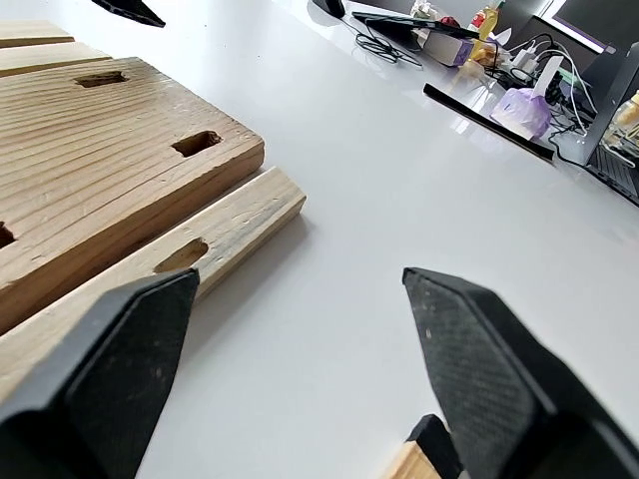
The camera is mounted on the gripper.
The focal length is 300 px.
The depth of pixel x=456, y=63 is 0.752 metres.
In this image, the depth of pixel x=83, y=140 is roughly 0.167 metres.
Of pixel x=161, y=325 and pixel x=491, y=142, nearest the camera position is pixel x=161, y=325.
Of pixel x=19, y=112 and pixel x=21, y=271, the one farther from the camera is pixel x=19, y=112.
